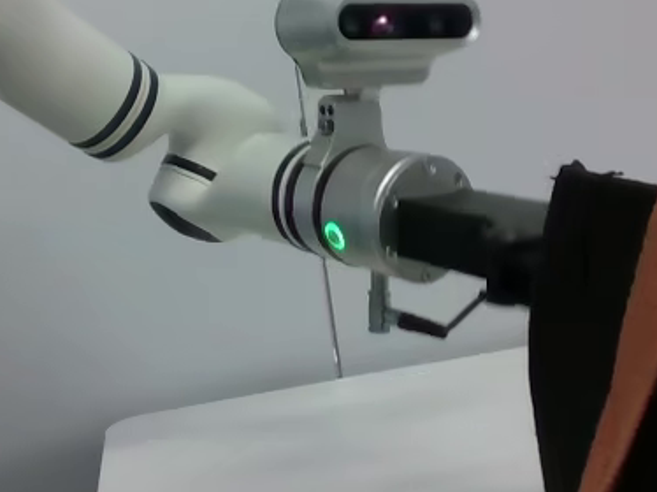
is the spot at (471, 361) nearer to camera compared to the spot at (350, 136)
(Y/N)
=> N
nearer the camera? the spot at (589, 369) or the spot at (60, 382)
=> the spot at (589, 369)
What's the depth of the spot at (39, 157) in this frame in centimeters?
=> 84.3 centimetres
Along the viewing direction, how far away is the spot at (167, 234) in centimeters?
=> 86.9 centimetres
Would the spot at (60, 185) be more than 170 centimetres from the camera in this shot? (Y/N)
=> N
